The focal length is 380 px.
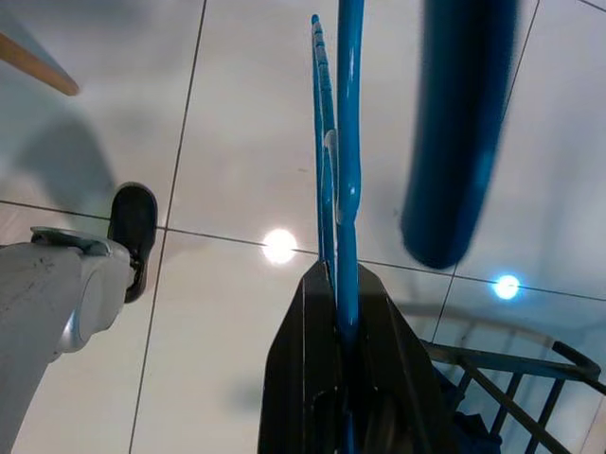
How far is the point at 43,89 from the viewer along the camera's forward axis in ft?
1.817

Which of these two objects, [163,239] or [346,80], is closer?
[346,80]

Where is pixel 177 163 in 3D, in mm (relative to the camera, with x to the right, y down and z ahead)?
(-203, -93, 608)

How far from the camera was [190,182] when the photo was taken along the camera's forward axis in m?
0.618

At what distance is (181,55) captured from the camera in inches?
22.38

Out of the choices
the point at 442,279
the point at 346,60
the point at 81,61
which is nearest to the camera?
the point at 346,60

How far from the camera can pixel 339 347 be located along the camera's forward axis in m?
0.070

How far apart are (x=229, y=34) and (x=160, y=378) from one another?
58.8 centimetres

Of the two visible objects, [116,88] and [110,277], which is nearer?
[110,277]

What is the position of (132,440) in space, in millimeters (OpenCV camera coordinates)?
(-315, 399, 691)

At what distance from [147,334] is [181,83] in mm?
420

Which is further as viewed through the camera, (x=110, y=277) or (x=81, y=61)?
(x=81, y=61)

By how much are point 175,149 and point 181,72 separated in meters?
0.117

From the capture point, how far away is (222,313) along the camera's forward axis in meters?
0.674

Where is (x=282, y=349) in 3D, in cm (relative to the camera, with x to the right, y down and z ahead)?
(-0.4, 2.3, 7.0)

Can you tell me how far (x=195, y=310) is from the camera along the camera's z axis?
0.664 m

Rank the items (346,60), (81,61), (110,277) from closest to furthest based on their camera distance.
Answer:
(346,60) < (110,277) < (81,61)

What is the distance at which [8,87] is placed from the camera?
0.544 m

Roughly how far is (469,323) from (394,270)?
22.8cm

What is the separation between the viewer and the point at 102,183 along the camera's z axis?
59.4 cm

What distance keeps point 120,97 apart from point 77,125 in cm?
7.7

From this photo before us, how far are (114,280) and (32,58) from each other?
0.296 metres

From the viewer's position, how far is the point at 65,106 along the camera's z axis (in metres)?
0.563
